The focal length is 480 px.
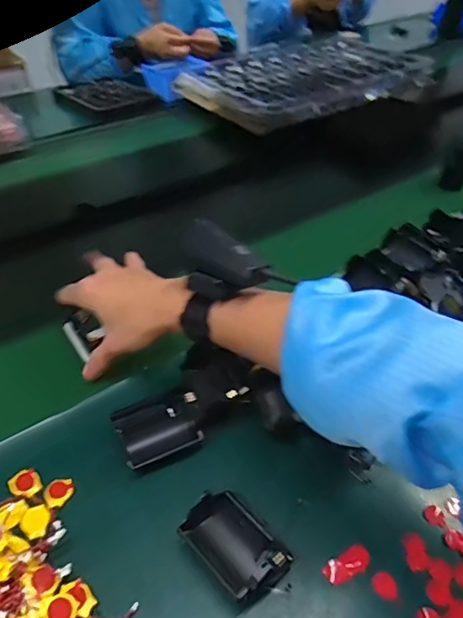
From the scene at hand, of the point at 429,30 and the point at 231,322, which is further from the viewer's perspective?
the point at 429,30

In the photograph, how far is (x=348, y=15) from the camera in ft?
5.636

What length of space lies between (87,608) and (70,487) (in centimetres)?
9.2

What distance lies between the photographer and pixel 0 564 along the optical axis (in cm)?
31.9

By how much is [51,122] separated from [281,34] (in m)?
0.922

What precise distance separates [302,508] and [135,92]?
3.139 feet

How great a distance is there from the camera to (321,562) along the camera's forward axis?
35.2 cm

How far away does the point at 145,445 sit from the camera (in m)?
0.389

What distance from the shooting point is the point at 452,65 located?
1.551m

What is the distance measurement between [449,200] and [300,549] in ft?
1.977

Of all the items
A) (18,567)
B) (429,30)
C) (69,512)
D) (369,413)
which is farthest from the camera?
(429,30)

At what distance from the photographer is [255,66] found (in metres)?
1.072

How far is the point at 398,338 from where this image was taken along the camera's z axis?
0.914 feet

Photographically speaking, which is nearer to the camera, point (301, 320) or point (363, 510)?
point (301, 320)

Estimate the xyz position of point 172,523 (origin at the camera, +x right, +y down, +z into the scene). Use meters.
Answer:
(-0.045, 0.162, 0.364)

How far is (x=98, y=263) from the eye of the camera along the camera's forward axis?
49.7 cm

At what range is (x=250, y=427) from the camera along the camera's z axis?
1.361 ft

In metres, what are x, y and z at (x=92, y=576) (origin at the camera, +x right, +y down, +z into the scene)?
(-0.097, 0.187, 0.336)

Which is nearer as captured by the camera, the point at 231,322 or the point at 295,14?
the point at 231,322

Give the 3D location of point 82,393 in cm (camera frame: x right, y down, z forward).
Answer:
(-14.5, 8.2, 46.6)

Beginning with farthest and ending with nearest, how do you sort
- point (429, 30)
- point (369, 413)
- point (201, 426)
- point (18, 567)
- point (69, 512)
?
point (429, 30), point (201, 426), point (69, 512), point (18, 567), point (369, 413)

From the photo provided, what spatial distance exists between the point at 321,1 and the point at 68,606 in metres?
1.799

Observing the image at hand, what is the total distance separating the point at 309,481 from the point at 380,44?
1.799 meters
